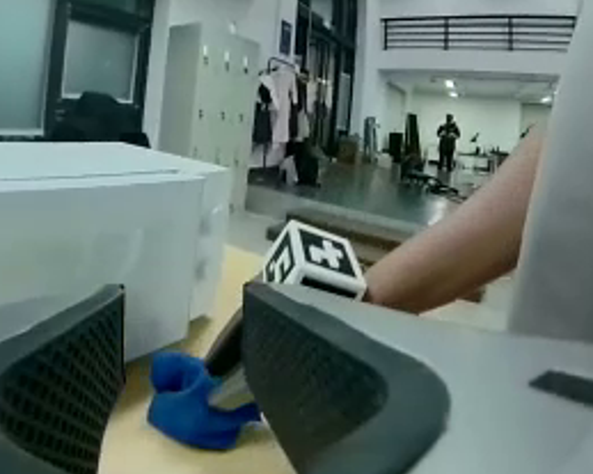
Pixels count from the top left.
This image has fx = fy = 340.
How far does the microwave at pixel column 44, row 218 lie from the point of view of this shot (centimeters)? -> Approximately 27.3 centimeters
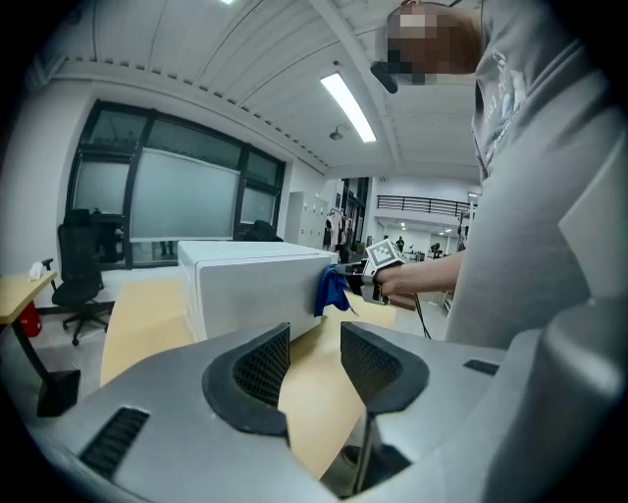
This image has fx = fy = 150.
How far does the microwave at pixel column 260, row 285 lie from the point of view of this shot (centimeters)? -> Approximately 28.1 centimeters
